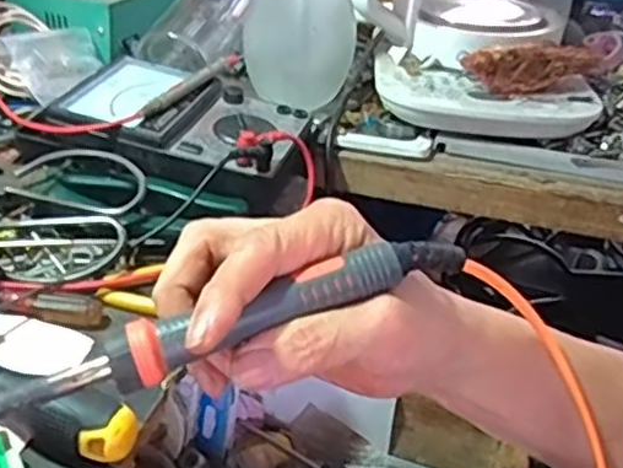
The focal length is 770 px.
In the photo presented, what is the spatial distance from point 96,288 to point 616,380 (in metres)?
0.270

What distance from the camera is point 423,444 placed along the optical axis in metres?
0.544

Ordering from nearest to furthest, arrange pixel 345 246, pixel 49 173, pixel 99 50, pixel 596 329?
pixel 345 246, pixel 49 173, pixel 99 50, pixel 596 329

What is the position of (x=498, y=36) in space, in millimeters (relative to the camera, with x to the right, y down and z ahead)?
(146, -156, 606)

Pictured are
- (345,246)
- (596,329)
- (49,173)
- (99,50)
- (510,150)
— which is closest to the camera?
(345,246)

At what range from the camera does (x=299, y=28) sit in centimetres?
56.7

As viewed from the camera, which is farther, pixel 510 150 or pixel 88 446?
pixel 510 150

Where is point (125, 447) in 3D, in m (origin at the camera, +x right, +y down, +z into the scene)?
(-0.082, 0.093, 0.340)

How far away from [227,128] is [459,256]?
244 mm

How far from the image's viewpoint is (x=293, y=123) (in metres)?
0.557

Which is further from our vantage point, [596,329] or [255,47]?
[596,329]

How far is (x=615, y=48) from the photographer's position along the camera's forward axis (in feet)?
2.153

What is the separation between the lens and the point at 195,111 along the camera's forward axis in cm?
53.9

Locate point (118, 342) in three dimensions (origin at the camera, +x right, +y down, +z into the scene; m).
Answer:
(-0.106, 0.059, 0.421)

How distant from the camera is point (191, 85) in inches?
21.49

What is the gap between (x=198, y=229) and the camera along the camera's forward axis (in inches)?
13.28

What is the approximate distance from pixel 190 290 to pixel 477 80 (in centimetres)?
34.6

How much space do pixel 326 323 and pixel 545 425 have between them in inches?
5.19

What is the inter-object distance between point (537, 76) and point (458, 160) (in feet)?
0.292

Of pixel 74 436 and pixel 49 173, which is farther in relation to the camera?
pixel 49 173

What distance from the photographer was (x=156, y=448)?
554 mm

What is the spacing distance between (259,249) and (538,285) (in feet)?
2.175

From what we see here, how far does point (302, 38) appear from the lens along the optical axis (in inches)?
22.43
